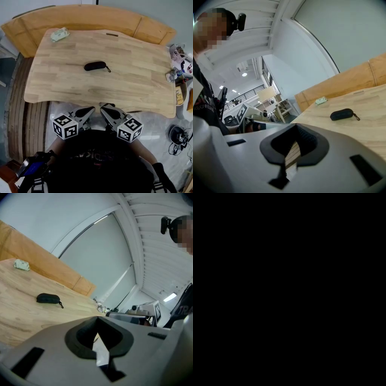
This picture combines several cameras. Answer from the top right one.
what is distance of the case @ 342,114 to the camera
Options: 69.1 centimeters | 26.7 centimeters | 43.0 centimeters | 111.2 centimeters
26.7 centimeters
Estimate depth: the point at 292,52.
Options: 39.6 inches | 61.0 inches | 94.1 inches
39.6 inches
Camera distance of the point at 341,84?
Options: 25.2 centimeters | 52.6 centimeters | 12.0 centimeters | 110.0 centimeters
52.6 centimeters
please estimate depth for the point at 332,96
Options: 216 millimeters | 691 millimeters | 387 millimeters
691 millimeters
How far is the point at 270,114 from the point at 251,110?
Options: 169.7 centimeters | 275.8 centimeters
275.8 centimeters
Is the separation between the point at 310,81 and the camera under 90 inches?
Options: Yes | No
Yes
